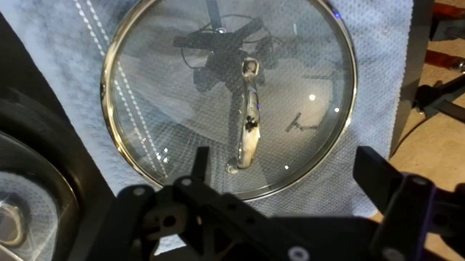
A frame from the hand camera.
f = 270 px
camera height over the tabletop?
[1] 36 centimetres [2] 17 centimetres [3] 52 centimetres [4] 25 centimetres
4
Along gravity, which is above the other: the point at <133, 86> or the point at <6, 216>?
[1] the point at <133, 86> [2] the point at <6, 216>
2
